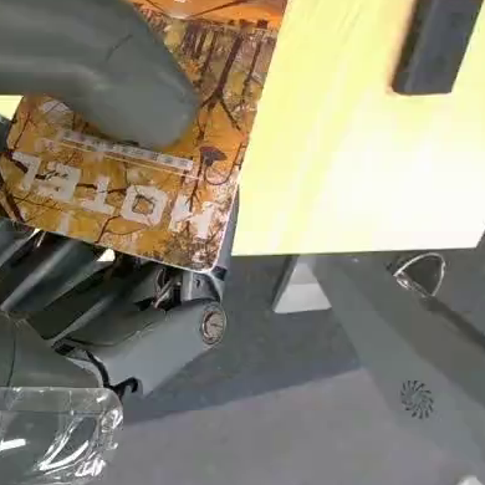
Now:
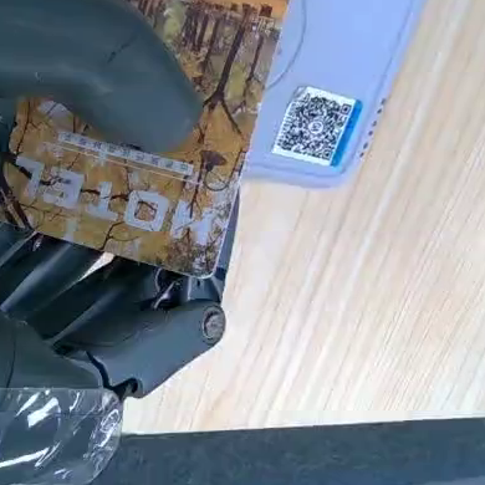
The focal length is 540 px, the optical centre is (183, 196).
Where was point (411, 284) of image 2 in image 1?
hidden
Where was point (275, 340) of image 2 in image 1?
hidden
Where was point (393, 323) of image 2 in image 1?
hidden
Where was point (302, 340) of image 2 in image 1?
hidden
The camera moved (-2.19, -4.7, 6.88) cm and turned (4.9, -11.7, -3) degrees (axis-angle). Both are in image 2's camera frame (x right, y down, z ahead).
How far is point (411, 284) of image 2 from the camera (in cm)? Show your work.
In image 1: hidden, so can't triangulate
Depth ≈ 24.9 cm
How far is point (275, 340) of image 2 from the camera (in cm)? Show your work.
In image 1: hidden, so can't triangulate
Depth ≈ 23.8 cm
